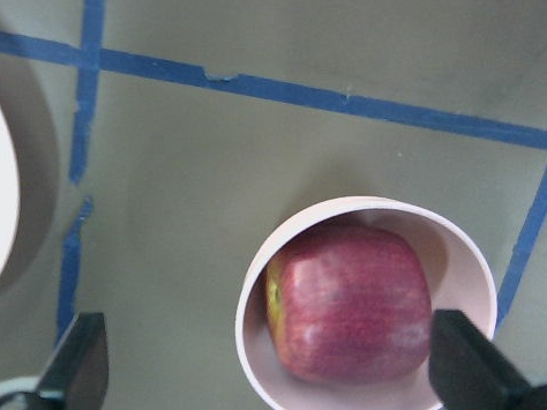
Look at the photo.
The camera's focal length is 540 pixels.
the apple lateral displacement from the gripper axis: 1.4 inches right.
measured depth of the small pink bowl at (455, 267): 10.1 inches.
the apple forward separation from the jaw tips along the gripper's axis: 2.5 inches.
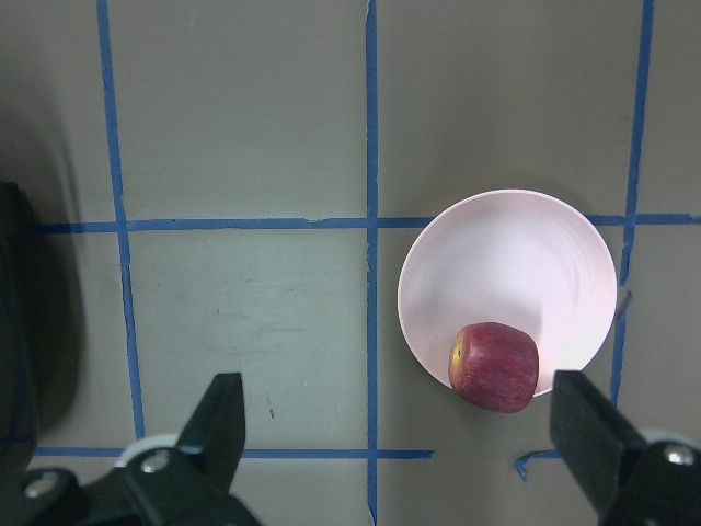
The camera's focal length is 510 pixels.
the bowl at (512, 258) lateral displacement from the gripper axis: 4.9 inches right.
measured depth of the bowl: 18.8 inches.
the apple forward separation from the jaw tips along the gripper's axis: 9.8 inches.
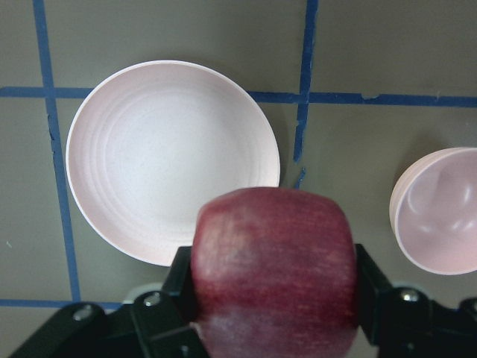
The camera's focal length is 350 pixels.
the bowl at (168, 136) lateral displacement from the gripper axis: 3.5 inches left.
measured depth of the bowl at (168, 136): 13.2 inches.
